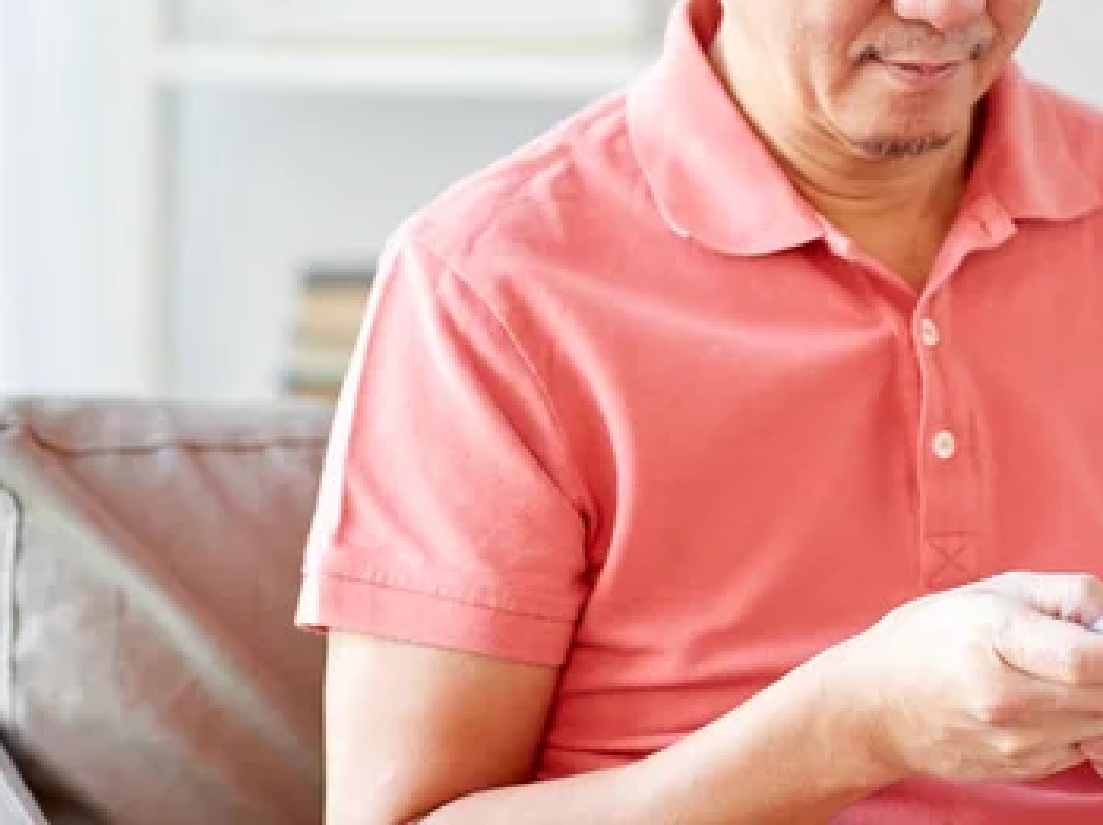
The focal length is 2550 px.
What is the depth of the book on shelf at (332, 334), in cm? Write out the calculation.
Edges: (337, 268), (313, 400)
Physical span: about 14.2 cm
Span in pixels = sqrt((337 - 313)^2 + (400 - 268)^2) = 134 px
Depth = focal length * physical span / span in pixels = 2550 * 14.2 / 134 = 270.2 cm
